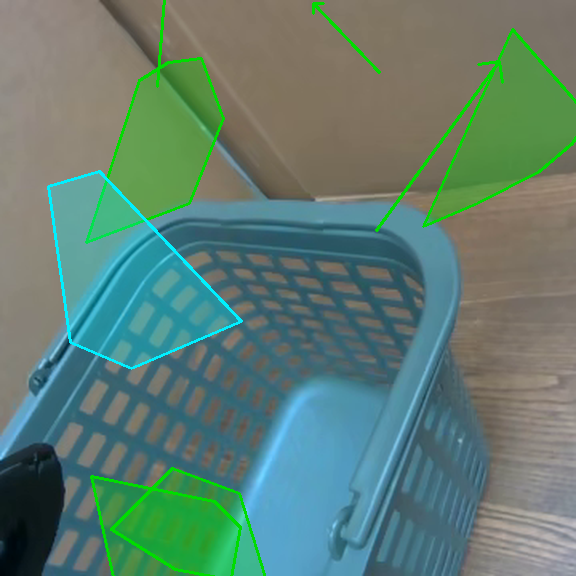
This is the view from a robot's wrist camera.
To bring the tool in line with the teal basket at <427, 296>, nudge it right.
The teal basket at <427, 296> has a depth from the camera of 253 mm.
